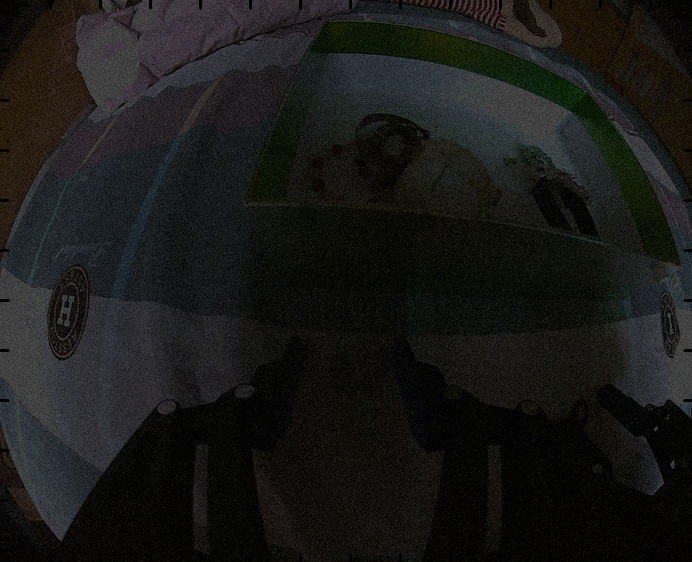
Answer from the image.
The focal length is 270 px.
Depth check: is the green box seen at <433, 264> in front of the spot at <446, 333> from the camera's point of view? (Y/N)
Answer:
Y
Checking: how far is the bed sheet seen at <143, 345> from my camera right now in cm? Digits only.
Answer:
11.9
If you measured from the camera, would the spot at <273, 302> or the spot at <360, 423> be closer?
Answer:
spot at <360, 423>
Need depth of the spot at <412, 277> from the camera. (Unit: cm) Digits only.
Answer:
11.6
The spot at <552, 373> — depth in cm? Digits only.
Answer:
11.7
